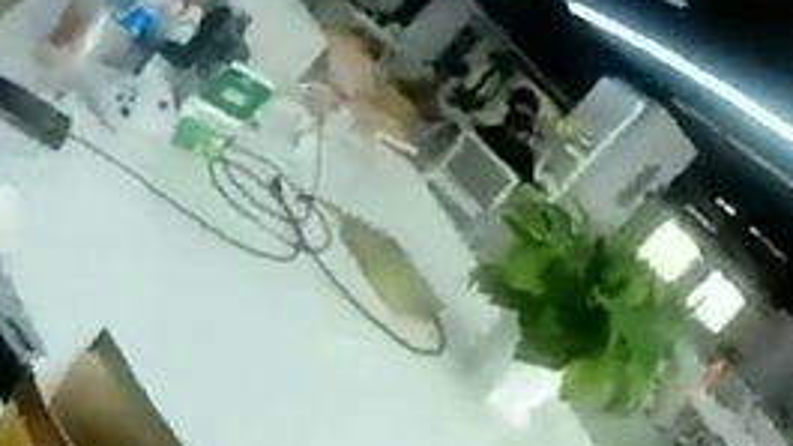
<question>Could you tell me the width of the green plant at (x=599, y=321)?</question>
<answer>about 20.4 cm</answer>
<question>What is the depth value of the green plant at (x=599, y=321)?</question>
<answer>about 81.2 cm</answer>
